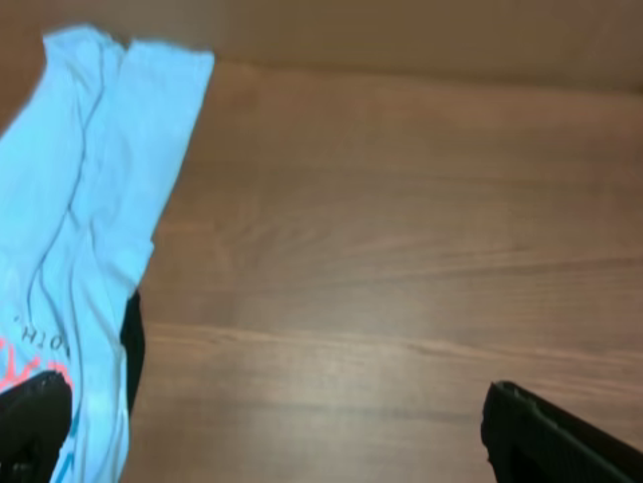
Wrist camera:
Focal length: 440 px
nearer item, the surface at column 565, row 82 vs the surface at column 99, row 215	The surface at column 99, row 215
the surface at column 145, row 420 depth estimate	40.6 cm
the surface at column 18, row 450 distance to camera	7.3 cm
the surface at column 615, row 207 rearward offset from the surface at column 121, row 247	12.5 cm
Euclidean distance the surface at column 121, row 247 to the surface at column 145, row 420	18.2 cm
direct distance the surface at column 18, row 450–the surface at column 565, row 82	76.3 cm
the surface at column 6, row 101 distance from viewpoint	52.6 cm
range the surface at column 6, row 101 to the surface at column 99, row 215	23.2 cm
